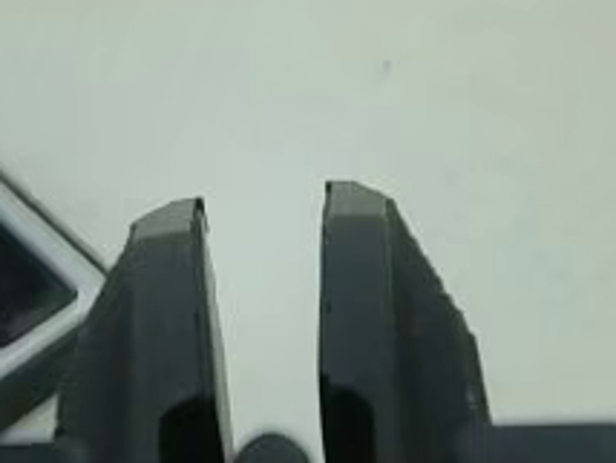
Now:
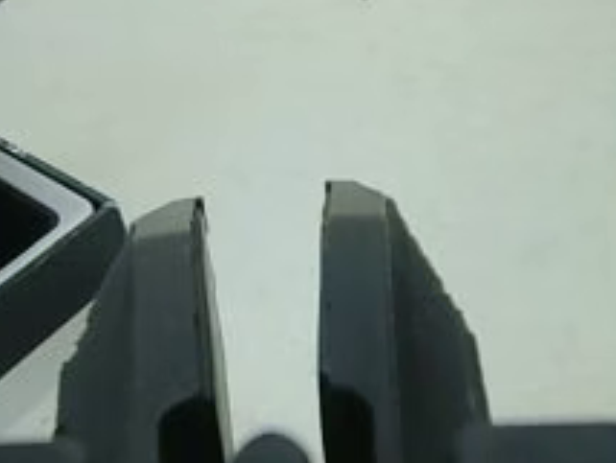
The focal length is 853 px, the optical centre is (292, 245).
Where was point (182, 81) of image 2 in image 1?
[200, 137]
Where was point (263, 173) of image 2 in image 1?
[265, 257]
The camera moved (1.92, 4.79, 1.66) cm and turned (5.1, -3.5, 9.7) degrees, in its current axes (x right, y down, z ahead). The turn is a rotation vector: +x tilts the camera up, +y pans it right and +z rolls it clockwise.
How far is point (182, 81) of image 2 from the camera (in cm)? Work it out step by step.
Same point in image 1: (200, 137)
Lens distortion: small
Without the rotation = (200, 137) rotated by (-5.1, 3.5, -9.7) degrees = (242, 226)
Disparity in y = 226 − 81 = 145 px
Pixels from centre = 226 − 245 = -19 px
Depth = (focal length × move down − pixels from centre × move ahead) / disparity = (853 × 4.79 − (-19) × 1.66) / 145 = (4085.87 − (-31.54)) / 145 = 4117.41 / 145 = 28.4 cm
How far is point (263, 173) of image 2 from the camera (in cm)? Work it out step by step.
Same point in image 1: (265, 257)
Lens distortion: small
Without the rotation = (265, 257) rotated by (-5.1, 3.5, -9.7) degrees = (326, 333)
Disparity in y = 333 − 173 = 160 px
Pixels from centre = 333 − 245 = 88 px
Depth = (focal length × move down − pixels from centre × move ahead) / disparity = (853 × 4.79 − 88 × 1.66) / 160 = (4085.87 − 146.08) / 160 = 3939.79 / 160 = 24.6 cm
